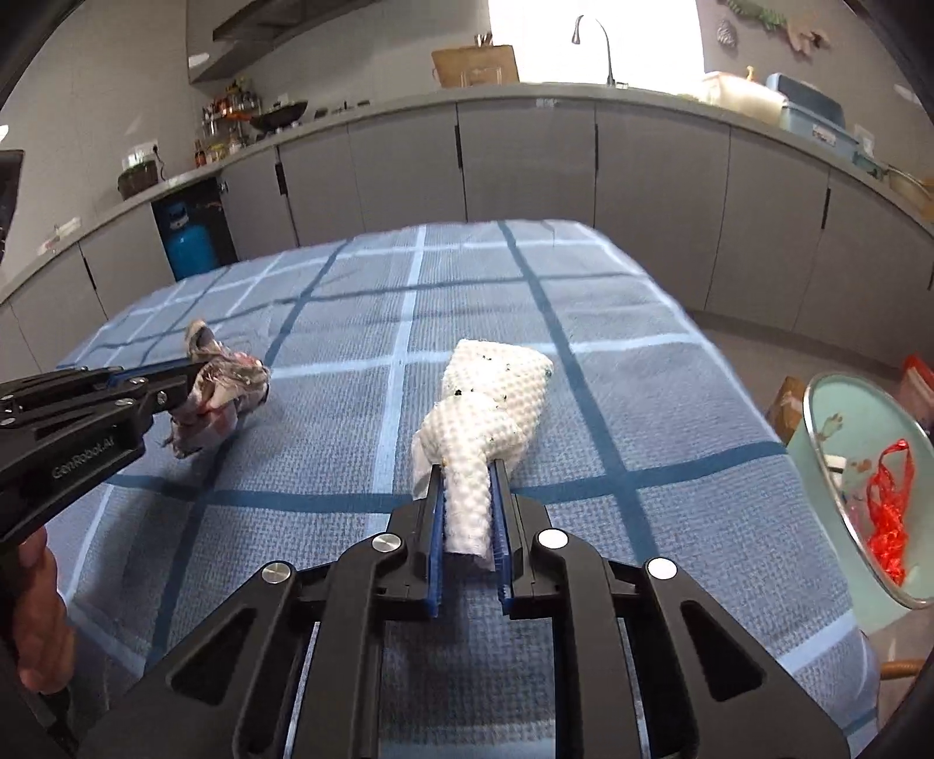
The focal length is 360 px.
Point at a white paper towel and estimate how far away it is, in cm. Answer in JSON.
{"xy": [484, 417], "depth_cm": 12.1}
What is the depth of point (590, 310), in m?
0.256
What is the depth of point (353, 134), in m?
1.026
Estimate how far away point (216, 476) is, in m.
0.161
